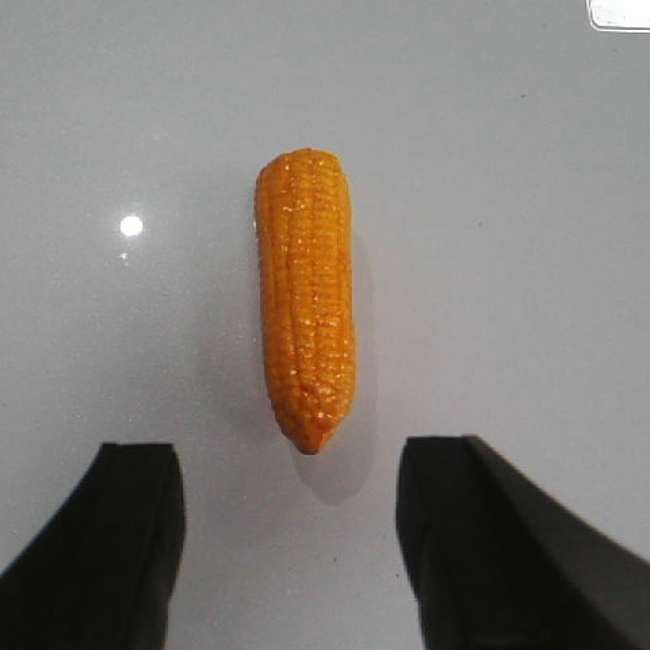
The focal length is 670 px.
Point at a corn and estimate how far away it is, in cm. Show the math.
Pixel: (301, 190)
Endpoints: (300, 149), (310, 454)
Size in the image = √((310 − 300)² + (454 − 149)²) = 305 px
Real size ≈ 13.3 cm
Distance from the camera = focal length × real size ÷ size in the image = 670 × 13.3 ÷ 305 = 29.2 cm
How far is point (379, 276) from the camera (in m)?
0.32
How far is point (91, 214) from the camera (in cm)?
33.7
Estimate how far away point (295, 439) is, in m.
0.27
